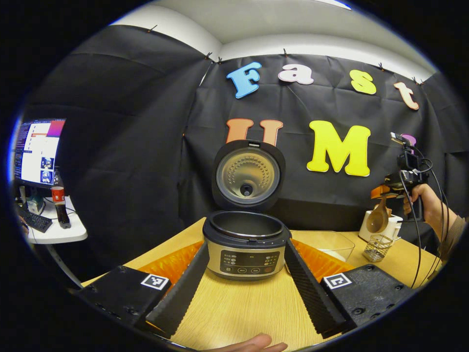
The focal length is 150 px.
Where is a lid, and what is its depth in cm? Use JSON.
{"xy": [249, 163], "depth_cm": 42.1}
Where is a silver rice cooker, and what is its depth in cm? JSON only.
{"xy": [245, 235], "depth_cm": 27.8}
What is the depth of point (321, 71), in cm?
64.3
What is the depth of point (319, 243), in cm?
51.8
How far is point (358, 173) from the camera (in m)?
0.603
